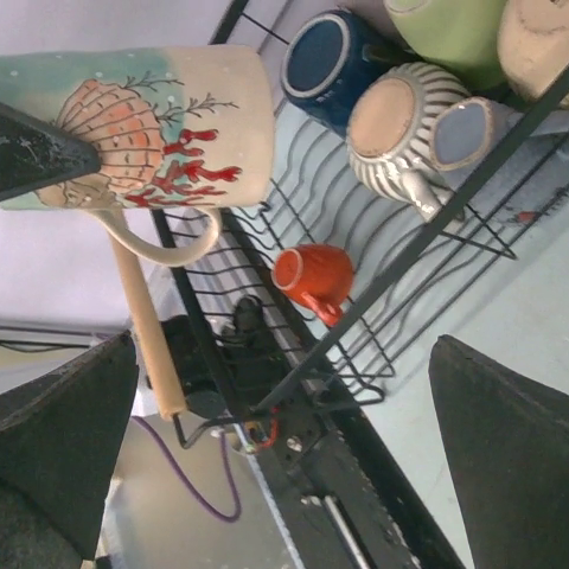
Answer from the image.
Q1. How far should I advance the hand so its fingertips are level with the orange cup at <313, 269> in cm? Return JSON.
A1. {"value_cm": 21.1}

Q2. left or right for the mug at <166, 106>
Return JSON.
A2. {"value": "left"}

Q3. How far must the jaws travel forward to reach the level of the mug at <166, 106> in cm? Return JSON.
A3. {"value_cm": 13.9}

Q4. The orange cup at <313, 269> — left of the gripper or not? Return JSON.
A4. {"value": false}

